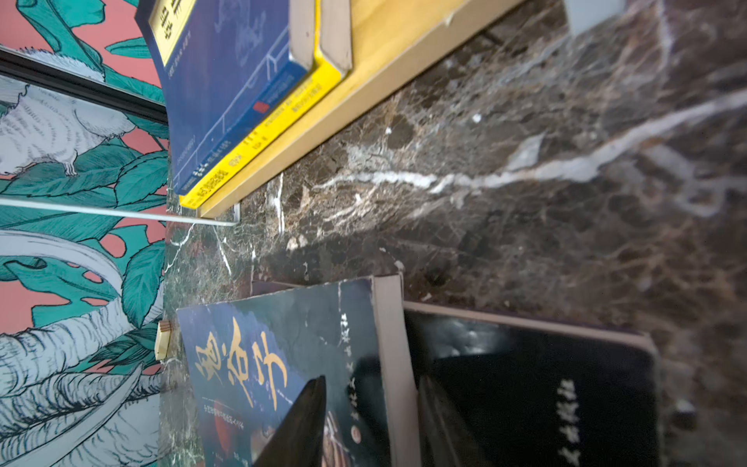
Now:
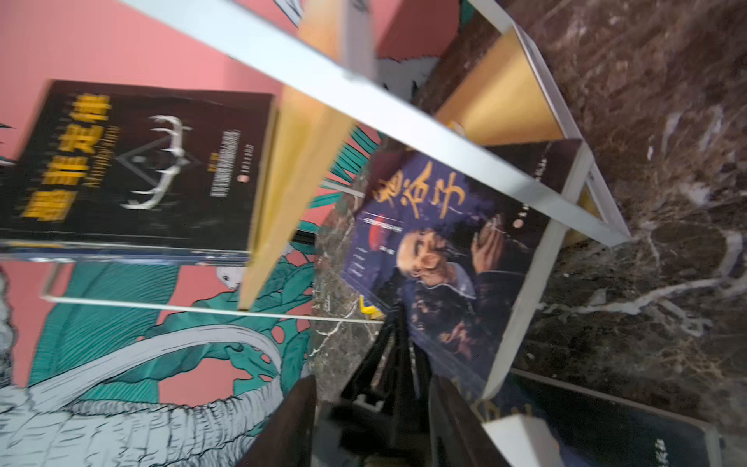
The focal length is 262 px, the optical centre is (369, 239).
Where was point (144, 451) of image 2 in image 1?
out of view
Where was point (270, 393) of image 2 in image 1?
[106, 320]
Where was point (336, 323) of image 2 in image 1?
[187, 230]
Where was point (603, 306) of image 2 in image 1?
[530, 171]
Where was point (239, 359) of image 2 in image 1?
[38, 278]
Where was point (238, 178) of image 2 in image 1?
out of view
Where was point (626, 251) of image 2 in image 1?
[602, 47]
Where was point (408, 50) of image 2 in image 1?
out of view
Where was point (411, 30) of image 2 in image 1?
out of view
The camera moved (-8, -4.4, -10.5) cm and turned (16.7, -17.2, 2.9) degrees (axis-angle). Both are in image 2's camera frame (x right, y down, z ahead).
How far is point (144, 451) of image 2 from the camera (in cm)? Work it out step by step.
Match in image 1: out of view, so can't triangulate
Depth ≈ 51.7 cm
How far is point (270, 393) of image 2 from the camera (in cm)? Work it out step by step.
Match in image 1: (106, 320)
Lens distortion: small, but non-square pixels can throw off triangulation
Depth ≈ 66.1 cm
